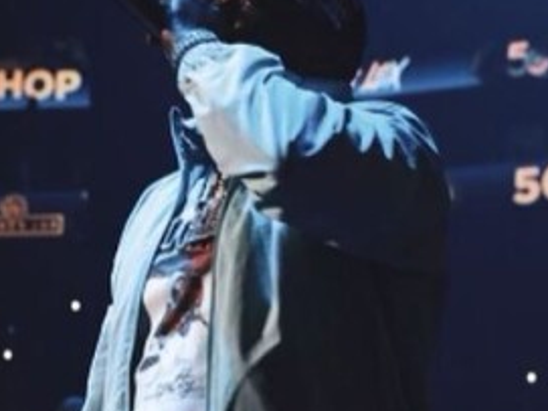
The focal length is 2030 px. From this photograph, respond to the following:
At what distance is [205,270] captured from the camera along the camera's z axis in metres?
2.95

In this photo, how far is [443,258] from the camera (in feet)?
9.53

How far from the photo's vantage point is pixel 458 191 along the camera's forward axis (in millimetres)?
24646

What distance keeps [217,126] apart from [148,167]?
18.1 metres

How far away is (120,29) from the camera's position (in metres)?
22.8

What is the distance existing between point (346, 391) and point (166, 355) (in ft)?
1.04

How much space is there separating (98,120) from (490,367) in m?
7.00

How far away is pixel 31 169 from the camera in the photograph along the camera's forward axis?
28.1 meters

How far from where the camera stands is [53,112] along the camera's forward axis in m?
27.7

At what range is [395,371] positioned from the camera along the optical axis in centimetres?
286

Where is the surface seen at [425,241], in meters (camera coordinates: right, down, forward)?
(0.21, 0.05, 2.82)

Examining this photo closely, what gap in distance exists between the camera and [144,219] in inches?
128

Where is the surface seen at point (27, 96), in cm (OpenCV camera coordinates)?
(-333, -147, 2754)

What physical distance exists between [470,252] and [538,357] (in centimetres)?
204

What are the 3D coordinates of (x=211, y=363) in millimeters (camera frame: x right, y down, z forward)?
(-87, 219, 2816)

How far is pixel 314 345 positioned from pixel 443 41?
70.3 feet

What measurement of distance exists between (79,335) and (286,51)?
24.6 meters

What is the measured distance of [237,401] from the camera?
2755mm
